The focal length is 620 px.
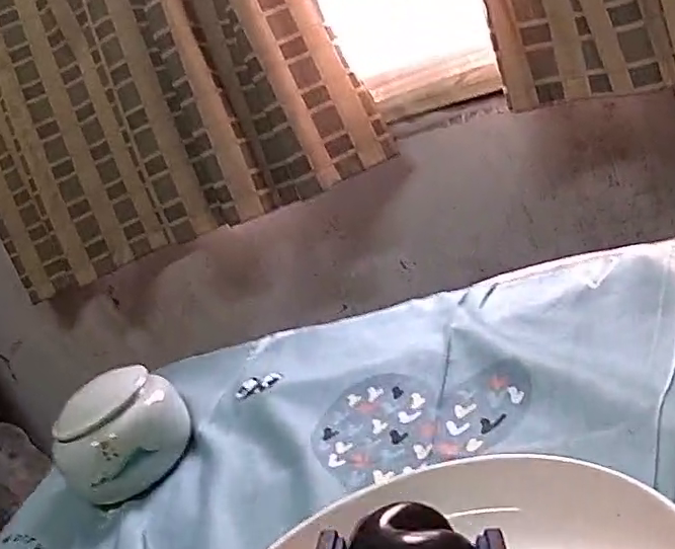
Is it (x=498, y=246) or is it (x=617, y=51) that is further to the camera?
(x=498, y=246)

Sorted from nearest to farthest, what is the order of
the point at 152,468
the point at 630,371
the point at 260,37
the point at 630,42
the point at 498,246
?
the point at 630,371 → the point at 152,468 → the point at 630,42 → the point at 260,37 → the point at 498,246

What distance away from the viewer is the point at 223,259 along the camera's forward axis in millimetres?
1215

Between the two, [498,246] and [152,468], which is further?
[498,246]

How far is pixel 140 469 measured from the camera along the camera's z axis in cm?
50.3

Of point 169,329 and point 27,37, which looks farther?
point 169,329

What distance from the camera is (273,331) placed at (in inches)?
48.95

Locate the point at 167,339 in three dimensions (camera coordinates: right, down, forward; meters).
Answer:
(-0.373, 0.132, 1.324)

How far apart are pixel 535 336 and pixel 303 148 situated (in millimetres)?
597

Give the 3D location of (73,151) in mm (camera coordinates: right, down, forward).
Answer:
(-525, -260, 1151)

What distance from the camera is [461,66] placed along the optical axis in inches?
37.89

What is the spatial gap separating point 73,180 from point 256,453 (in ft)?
2.908

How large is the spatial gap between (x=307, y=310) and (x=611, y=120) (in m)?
0.656

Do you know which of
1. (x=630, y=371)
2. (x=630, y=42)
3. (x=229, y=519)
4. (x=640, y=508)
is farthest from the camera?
(x=630, y=42)

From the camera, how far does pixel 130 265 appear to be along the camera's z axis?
128.6 centimetres

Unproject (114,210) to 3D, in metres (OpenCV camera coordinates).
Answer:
(-0.444, -0.140, 1.191)

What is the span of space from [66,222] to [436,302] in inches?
33.92

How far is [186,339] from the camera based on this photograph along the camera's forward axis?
1.312 meters

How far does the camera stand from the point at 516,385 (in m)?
0.410

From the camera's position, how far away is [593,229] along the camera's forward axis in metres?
0.983

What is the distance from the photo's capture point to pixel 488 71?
0.938 meters

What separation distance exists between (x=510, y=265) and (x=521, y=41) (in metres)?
0.405

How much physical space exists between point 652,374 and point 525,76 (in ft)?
1.888
